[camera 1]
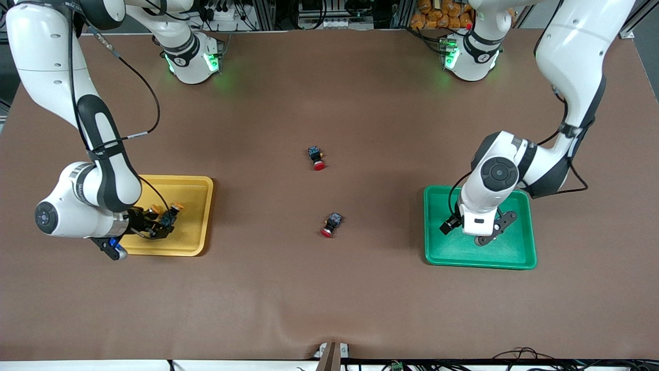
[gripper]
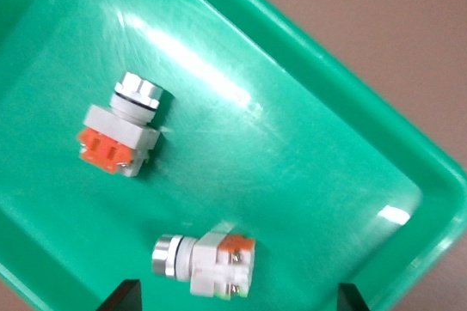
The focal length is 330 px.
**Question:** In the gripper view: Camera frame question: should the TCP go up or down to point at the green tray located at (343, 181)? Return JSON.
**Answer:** {"estimate": "up"}

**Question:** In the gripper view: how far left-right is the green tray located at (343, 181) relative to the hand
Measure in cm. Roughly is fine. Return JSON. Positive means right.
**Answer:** {"right_cm": 7}

